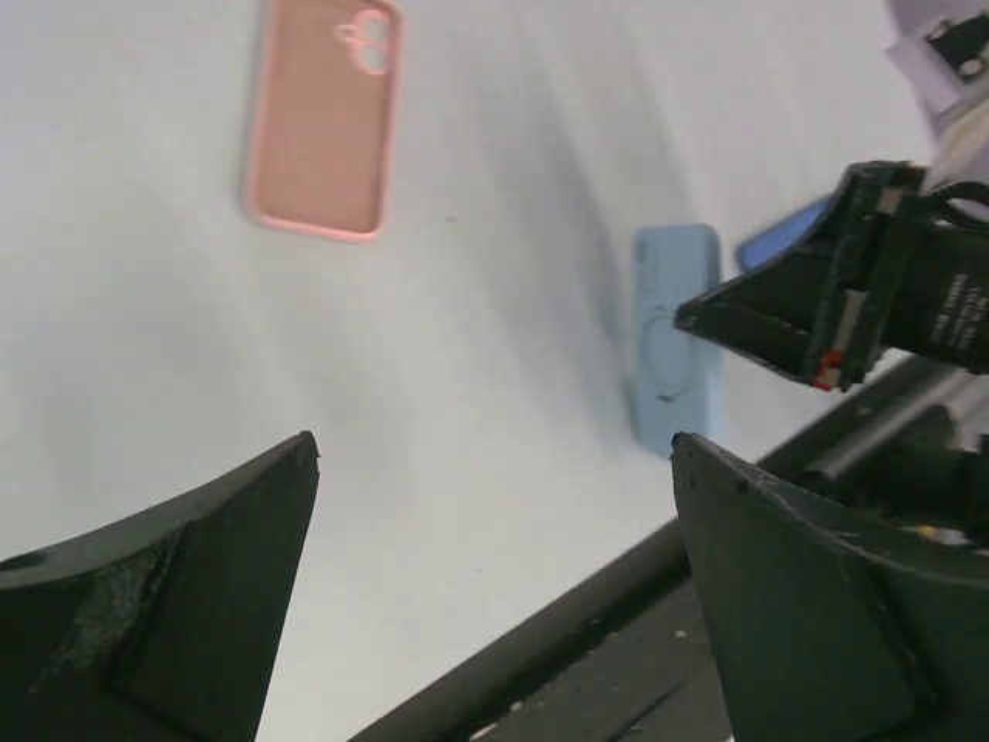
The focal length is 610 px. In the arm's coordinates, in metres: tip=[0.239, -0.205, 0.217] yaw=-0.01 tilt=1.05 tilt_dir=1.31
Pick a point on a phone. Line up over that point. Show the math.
Phone: at (325, 116)
Spot straight below the gripper: (350, 448)
Error right in the picture ≈ -0.021 m
Error up in the picture ≈ 0.190 m
Picture right, in the arm's axes = (cos(yaw), sin(yaw)) = (cos(-0.01), sin(-0.01)) = (1.000, -0.010)
Picture up, in the arm's axes = (-sin(yaw), cos(yaw)) = (0.010, 1.000)
Move = error right × picture right + error up × picture up = -0.021 × (1.000, -0.010) + 0.190 × (0.010, 1.000) = (-0.019, 0.190) m
New position = tip + move = (0.239, -0.205) + (-0.019, 0.190) = (0.220, -0.015) m
Distance to move = √((-0.019)² + 0.190²) = 0.191 m
Lined up already (within 0.02 m)? 0.191 ≥ 0.02, so no
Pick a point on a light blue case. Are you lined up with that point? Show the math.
Light blue case: at (677, 258)
Spot straight below the gripper: (350, 448)
Error right in the picture ≈ 0.181 m
Error up in the picture ≈ 0.111 m
Picture right, in the arm's axes = (cos(yaw), sin(yaw)) = (cos(-0.01), sin(-0.01)) = (1.000, -0.010)
Picture up, in the arm's axes = (-sin(yaw), cos(yaw)) = (0.010, 1.000)
Move = error right × picture right + error up × picture up = 0.181 × (1.000, -0.010) + 0.111 × (0.010, 1.000) = (0.182, 0.109) m
New position = tip + move = (0.239, -0.205) + (0.182, 0.109) = (0.421, -0.096) m
Distance to move = √(0.182² + 0.109²) = 0.212 m
Lined up (within 0.02 m)? 0.212 ≥ 0.02, so no
